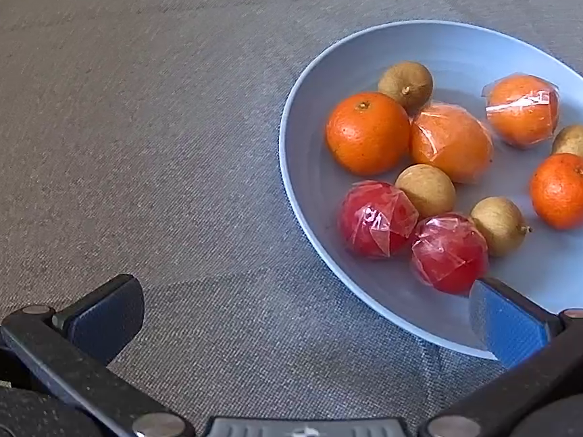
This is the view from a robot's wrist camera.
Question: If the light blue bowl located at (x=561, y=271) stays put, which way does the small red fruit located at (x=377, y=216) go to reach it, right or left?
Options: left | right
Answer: right

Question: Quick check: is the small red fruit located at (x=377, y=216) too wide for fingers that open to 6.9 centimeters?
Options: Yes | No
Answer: No

